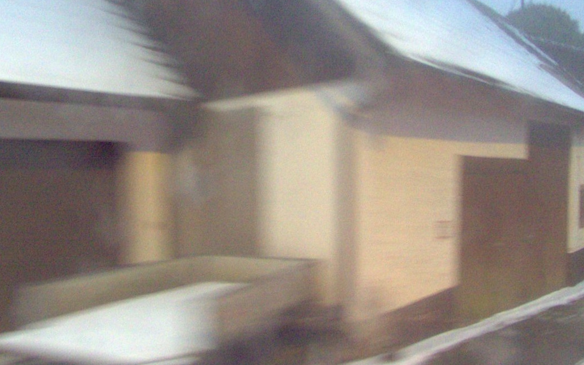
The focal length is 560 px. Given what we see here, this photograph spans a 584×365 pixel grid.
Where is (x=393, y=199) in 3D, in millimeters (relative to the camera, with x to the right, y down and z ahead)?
(1046, 182, 6093)

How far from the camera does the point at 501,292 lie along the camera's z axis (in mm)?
8953

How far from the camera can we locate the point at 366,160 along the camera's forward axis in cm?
571

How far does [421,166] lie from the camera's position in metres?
6.63

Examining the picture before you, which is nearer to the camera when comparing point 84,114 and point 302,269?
point 302,269

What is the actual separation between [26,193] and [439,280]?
16.4 feet

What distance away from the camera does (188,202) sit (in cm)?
722

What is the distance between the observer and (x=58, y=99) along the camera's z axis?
5.99 m

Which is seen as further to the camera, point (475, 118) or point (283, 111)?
point (475, 118)

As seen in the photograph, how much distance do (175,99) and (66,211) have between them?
1.82 meters

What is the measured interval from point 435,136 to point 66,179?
4.41 meters

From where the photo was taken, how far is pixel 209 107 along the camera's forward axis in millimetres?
6915

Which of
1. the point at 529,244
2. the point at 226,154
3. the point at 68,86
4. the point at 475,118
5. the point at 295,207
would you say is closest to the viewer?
the point at 68,86

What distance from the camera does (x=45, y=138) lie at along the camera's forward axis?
6.09 m

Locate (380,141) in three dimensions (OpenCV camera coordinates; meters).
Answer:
(0.87, -0.40, 5.88)

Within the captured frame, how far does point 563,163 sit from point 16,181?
34.3ft

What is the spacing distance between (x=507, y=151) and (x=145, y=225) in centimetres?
555

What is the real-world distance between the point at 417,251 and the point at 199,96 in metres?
3.13

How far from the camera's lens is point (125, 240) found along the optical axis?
704 cm

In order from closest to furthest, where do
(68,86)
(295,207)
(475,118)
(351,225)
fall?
(68,86) → (351,225) → (295,207) → (475,118)

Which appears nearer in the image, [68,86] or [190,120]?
[68,86]

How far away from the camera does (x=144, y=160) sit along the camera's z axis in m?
7.02

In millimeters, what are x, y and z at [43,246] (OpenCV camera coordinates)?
(-2848, 699, 6063)
